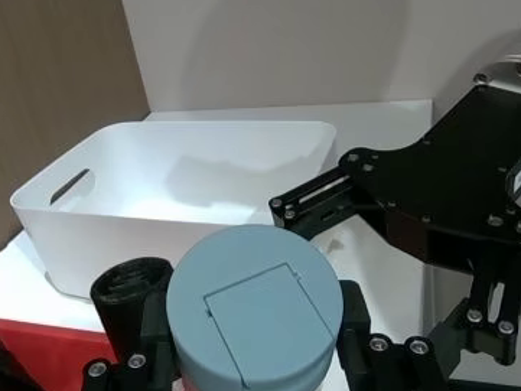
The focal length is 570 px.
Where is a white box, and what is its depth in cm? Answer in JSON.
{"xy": [146, 188], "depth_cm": 72.0}
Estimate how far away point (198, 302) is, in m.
0.163
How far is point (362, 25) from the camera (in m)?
0.854
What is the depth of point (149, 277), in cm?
32.6
